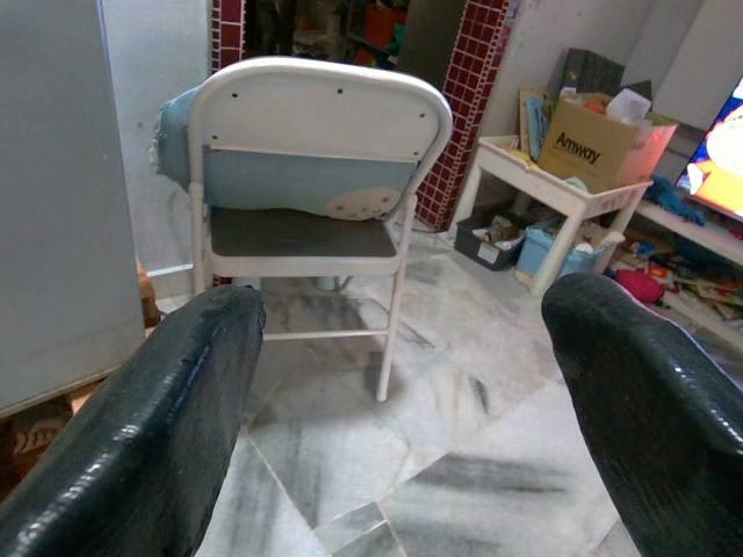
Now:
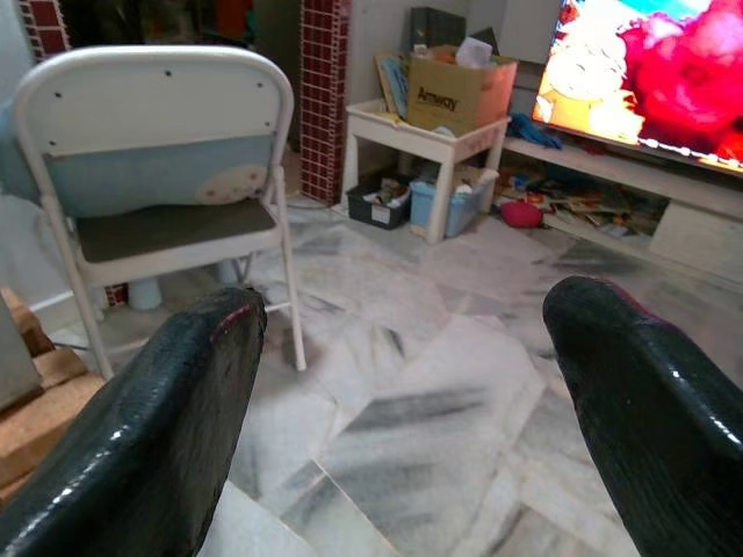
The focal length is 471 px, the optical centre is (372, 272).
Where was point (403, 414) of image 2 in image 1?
[476, 478]
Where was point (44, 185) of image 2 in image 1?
[196, 172]
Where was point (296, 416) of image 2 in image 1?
[367, 448]
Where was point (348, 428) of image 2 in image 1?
[417, 477]
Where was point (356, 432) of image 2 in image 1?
[425, 484]
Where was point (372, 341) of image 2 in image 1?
[456, 387]
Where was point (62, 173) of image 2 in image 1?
[214, 165]
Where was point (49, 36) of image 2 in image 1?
[228, 30]
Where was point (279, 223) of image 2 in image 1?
[399, 251]
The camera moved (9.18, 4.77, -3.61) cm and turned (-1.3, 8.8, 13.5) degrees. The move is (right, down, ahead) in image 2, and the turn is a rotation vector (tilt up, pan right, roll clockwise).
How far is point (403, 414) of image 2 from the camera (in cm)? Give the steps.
Match in image 1: (476, 478)
Lens distortion: small
Without the rotation = (476, 478) rotated by (1.3, -8.8, -13.5) degrees = (444, 439)
Disparity in x = 444 − 403 = 41 px
Pixels from centre = 444 − 372 = 72 px
Depth = (focal length × move right − pixels from centre × move ahead) ÷ disparity = (471 × 9.18 − 72 × (-3.61)) ÷ 41 = (4323.78 − (-259.92)) ÷ 41 = 4583.7 ÷ 41 = 111.8 cm
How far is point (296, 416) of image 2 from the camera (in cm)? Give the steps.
Match in image 1: (367, 448)
Lens distortion: small
Without the rotation = (367, 448) rotated by (1.3, -8.8, -13.5) degrees = (335, 442)
Disparity in x = 335 − 296 = 39 px
Pixels from centre = 335 − 372 = -37 px
Depth = (focal length × move right − pixels from centre × move ahead) ÷ disparity = (471 × 9.18 − (-37) × (-3.61)) ÷ 39 = (4323.78 − 133.57) ÷ 39 = 4190.21 ÷ 39 = 107.4 cm
